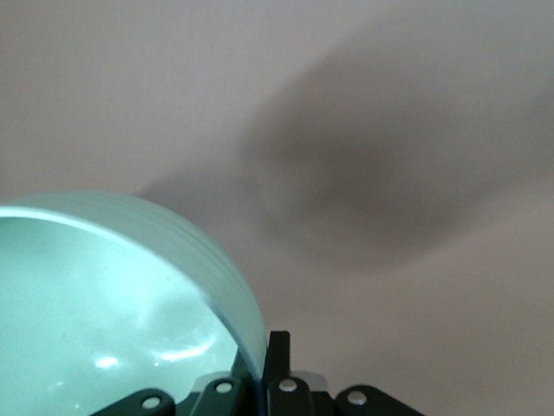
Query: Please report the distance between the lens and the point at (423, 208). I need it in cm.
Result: 25.7 cm
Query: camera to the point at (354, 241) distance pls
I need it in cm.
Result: 27.8 cm
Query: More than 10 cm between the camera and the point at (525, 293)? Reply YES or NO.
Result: YES
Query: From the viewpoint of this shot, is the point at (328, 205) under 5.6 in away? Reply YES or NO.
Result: NO
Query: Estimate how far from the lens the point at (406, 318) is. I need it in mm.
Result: 297 mm
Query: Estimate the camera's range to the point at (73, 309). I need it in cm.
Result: 18.1 cm
